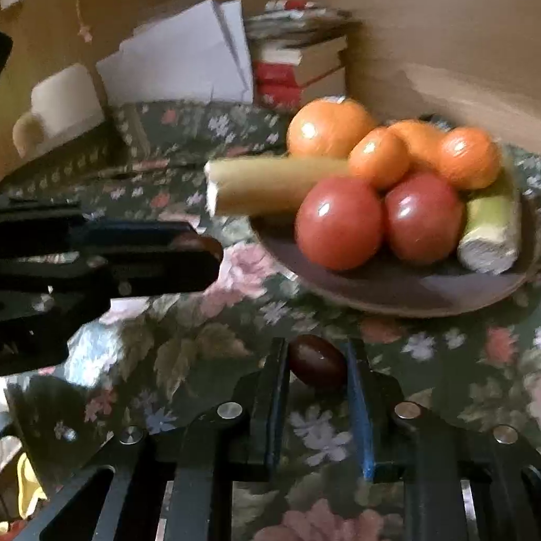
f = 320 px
**Question:** Is the red tomato at pixel x=338, y=227 less than 10 centimeters wide?
**Answer:** yes

**Question:** Horizontally speaking, does the dark brown plate at pixel x=382, y=286 need to move left or right to be in the middle of the image?
**Answer:** left

**Question:** Relative to the photo, should the dimpled orange at pixel x=327, y=128 be pushed down or up so it arrives at the red tomato at pixel x=338, y=227?
**Answer:** down

